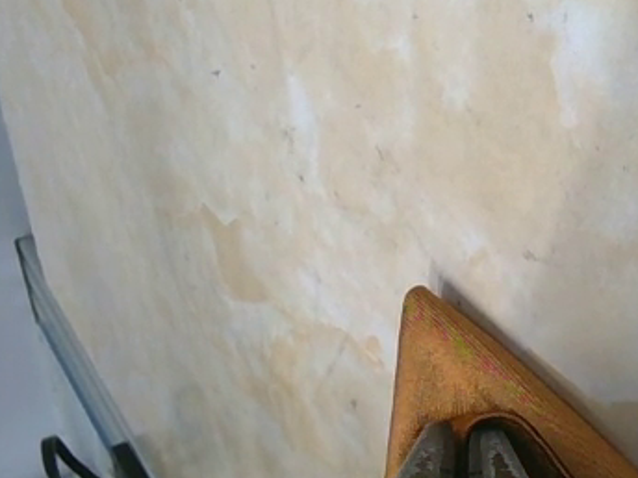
- Depth check: is the point at x=89, y=265 in front of the point at x=512, y=100 from the camera's point of view? Reply YES or NO.
- NO.
- I'd like to know the distance between the point at x=399, y=115 and the point at x=512, y=100.
- 3 cm.
- Guess how far the point at x=256, y=267 is from the lens.
- 23 cm.
- camera to the point at x=158, y=452 distance pls
- 45 cm.
- Depth of the point at x=408, y=189 from the viewer?
- 15 cm.
- Say the depth of the point at x=525, y=417.
- 13 cm.
- Any idea how far the point at x=158, y=452 is from the point at x=89, y=265?
- 11 cm.
